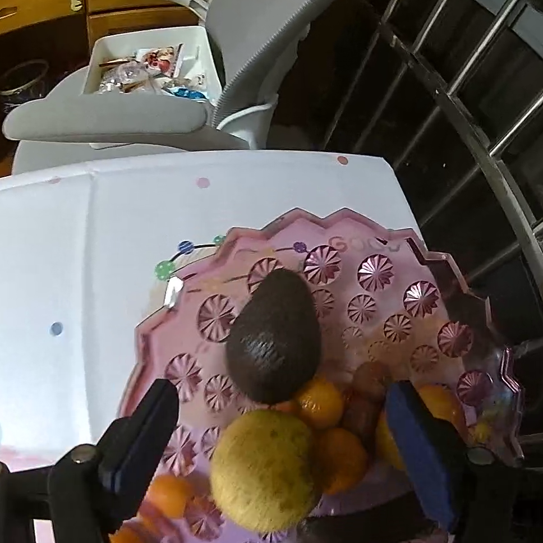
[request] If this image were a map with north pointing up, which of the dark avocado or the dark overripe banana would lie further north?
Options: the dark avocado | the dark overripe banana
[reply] the dark avocado
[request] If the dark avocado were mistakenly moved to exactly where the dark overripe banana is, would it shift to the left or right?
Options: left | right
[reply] right
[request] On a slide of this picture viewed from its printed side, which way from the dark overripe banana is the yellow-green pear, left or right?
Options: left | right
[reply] left
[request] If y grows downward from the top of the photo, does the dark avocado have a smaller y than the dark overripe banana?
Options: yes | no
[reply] yes
